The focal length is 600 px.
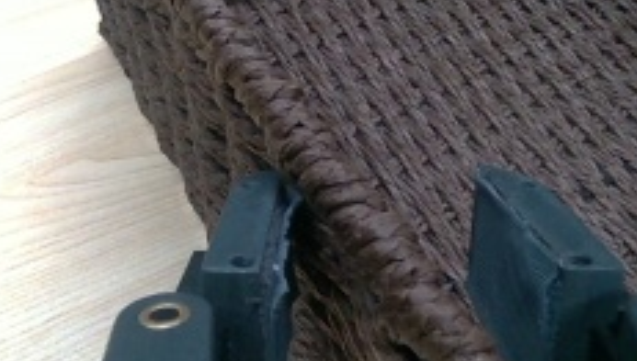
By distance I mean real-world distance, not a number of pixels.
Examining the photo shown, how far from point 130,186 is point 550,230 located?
0.181 meters

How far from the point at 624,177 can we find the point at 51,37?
0.257m

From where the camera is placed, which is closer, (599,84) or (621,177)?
(621,177)

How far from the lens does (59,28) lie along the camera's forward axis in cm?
28.5

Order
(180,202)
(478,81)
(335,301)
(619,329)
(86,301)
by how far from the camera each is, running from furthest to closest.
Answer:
(478,81) > (180,202) > (86,301) > (335,301) > (619,329)

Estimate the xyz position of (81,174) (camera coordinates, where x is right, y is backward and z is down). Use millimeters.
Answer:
(-93, -234, -2)

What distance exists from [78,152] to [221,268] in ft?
0.613

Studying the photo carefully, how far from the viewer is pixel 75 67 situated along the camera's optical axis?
0.270 metres

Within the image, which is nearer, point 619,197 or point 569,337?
point 569,337

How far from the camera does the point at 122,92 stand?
260 millimetres

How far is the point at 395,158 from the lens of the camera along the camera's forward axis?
22.4 cm

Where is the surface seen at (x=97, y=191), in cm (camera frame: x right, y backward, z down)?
(-8.5, -22.9, 0.4)

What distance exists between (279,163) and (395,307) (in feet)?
0.107

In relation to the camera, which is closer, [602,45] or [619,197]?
[619,197]

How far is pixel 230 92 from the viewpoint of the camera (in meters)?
0.119

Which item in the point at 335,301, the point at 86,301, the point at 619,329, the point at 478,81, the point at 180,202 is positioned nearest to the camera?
the point at 619,329

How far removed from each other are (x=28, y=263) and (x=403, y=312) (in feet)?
0.578

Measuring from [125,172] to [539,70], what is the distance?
0.175 metres

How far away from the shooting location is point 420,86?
245 mm

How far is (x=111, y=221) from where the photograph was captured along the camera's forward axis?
0.221 metres

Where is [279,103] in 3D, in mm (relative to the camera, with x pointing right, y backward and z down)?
(-6, -97, -12)

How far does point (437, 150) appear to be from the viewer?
226 mm

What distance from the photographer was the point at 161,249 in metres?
0.214
